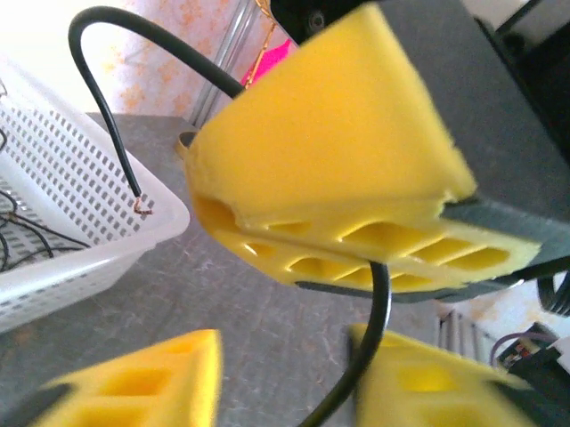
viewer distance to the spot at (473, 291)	3.4 inches
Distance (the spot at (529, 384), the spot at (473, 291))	15.7 inches
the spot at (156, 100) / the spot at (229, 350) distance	22.9 inches
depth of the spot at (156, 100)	29.1 inches
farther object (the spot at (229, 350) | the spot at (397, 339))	the spot at (229, 350)
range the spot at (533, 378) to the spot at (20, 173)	23.7 inches
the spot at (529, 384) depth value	14.7 inches
